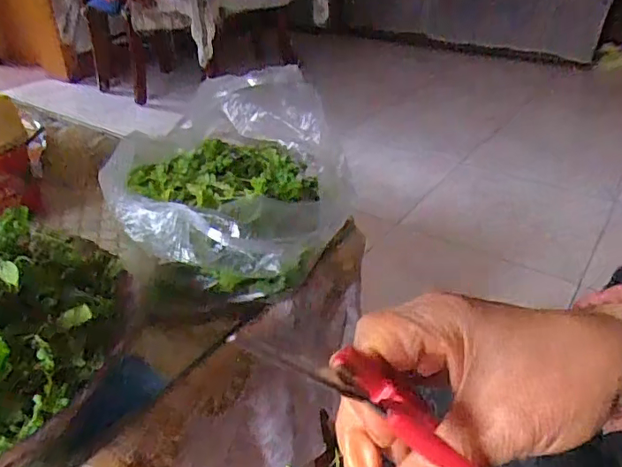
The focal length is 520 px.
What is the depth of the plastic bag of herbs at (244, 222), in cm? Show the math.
Edge pixels: (121, 232), (320, 95)
True size: about 24.0 cm
Apparent size = sqrt((320 - 121)^2 + (232 - 95)^2) = 242 px
Depth = focal length * true size / apparent size = 520 * 24.0 / 242 = 51.6 cm
